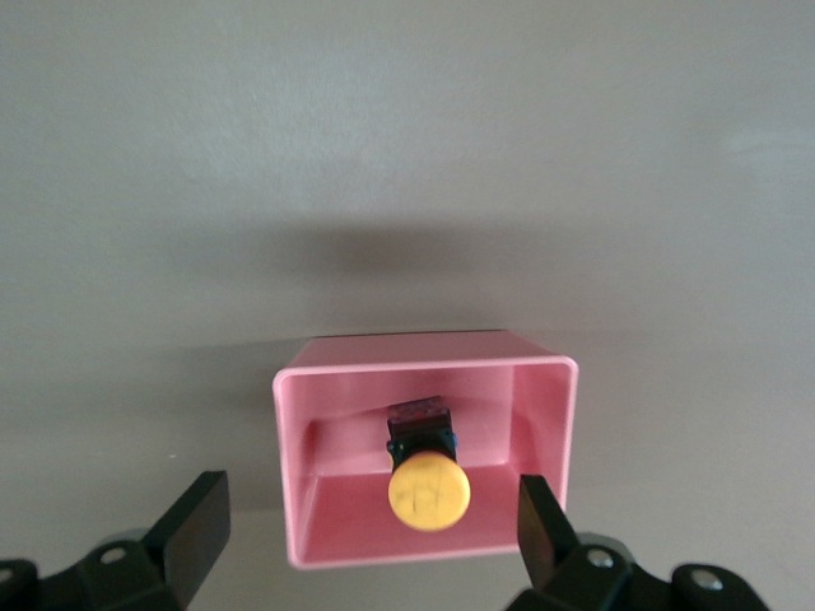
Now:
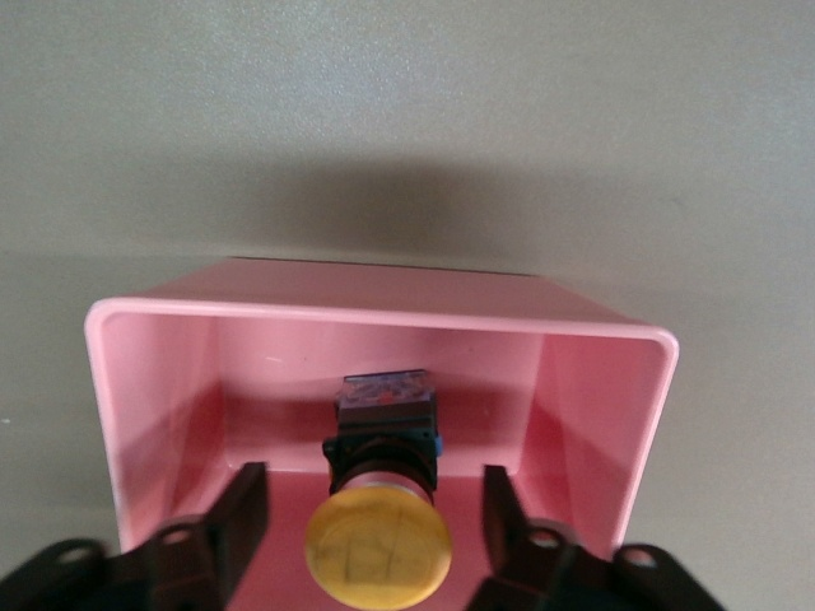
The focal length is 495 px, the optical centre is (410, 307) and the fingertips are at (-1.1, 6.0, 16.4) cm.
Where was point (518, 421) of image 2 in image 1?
[504, 426]
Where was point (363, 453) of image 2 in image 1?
[412, 446]
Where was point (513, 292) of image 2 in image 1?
[488, 343]
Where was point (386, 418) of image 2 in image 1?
[422, 425]
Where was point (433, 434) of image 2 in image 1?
[451, 433]
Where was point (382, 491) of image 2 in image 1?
[429, 458]
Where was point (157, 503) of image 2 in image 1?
[296, 498]
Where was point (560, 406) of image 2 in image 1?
[527, 411]
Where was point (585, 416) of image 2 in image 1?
[540, 414]
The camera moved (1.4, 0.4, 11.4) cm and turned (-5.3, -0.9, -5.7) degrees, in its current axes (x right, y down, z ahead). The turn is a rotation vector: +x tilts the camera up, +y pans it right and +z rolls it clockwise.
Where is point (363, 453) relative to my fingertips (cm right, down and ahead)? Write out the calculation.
Same point in image 1: (412, 446)
Lens distortion: small
Without the rotation = (412, 446) rotated by (5.3, 0.9, 5.7) degrees = (408, 398)
Disparity in y = 398 − 453 = -55 px
Pixels from centre = 398 − 307 = 91 px
Depth = (focal length × move down − pixels from centre × move ahead) ÷ disparity = (495 × 0.4 − 91 × 11.4) ÷ (-55) = (198 − 1037.4) ÷ (-55) = -839.4 ÷ (-55) = 15.3 cm
Right of the camera = (x − centre x) × depth ÷ focal length = (363 − 410) × 15.3 ÷ 495 = -1.5 cm
Down from the camera = (y − centre y) × depth ÷ focal length = (453 − 307) × 15.3 ÷ 495 = 4.5 cm
From the fingertips = (right, down, depth) − fingertips = (-1.5, 4.5, 15.3) − (-1.1, 6.0, 16.4) = (-0.4, -1.5, -1.1) cm
Would the fingertips close on that exact spot? maybe
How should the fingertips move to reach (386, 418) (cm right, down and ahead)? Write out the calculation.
Same point in image 1: (422, 425)
Lens distortion: small
Without the rotation = (422, 425) rotated by (5.3, 0.9, 5.7) degrees = (420, 379)
Disparity in y = 379 − 418 = -39 px
Pixels from centre = 379 − 307 = 72 px
Depth = (focal length × move down − pixels from centre × move ahead) ÷ disparity = (495 × 0.4 − 72 × 11.4) ÷ (-39) = (198 − 820.8) ÷ (-39) = -622.8 ÷ (-39) = 16.0 cm
Right of the camera = (x − centre x) × depth ÷ focal length = (386 − 410) × 16.0 ÷ 495 = -0.8 cm
Down from the camera = (y − centre y) × depth ÷ focal length = (418 − 307) × 16.0 ÷ 495 = 3.6 cm
From the fingertips = (right, down, depth) − fingertips = (-0.8, 3.6, 16.0) − (-1.1, 6.0, 16.4) = (0.3, -2.4, -0.4) cm
Would the fingertips close on that exact spot? no
